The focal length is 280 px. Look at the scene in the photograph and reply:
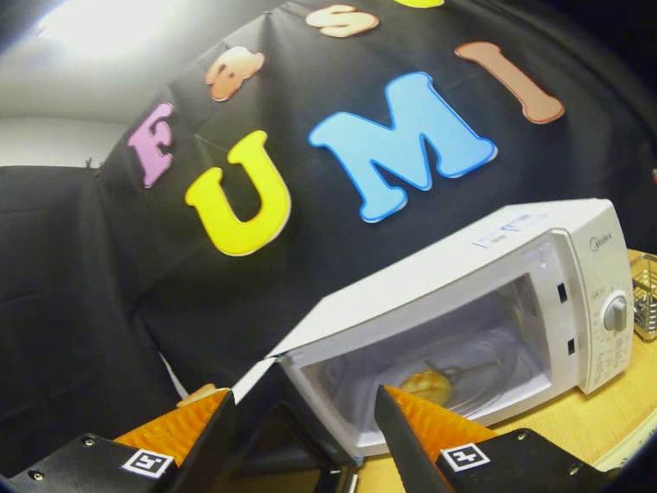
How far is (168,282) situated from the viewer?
77.6 cm

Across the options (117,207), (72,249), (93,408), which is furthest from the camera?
(117,207)

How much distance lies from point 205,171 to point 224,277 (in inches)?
13.92

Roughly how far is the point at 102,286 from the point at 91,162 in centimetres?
83.4

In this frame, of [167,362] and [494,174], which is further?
[167,362]

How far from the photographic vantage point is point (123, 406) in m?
0.546

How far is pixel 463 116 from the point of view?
1.616 ft

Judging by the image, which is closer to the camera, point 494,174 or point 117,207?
point 494,174

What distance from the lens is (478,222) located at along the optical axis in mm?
474

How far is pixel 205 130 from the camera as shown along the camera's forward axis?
73.9 centimetres

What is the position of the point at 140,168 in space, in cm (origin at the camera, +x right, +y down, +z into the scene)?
(-68.2, -36.4, 84.6)

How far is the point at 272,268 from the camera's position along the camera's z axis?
2.162ft

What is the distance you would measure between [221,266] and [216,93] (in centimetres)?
64.1

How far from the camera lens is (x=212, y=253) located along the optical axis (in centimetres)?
71.7

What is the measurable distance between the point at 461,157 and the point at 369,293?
392mm

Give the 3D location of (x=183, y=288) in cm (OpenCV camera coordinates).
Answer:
(-43.3, 13.5, 75.5)

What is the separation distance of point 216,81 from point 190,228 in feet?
1.915

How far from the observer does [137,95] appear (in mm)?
1553

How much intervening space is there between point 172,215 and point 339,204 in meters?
0.530

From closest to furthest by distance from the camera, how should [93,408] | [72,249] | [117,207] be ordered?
[93,408]
[72,249]
[117,207]

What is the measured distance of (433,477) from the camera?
2.12 inches

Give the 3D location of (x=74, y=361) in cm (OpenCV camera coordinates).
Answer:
(-75.4, 36.3, 50.6)
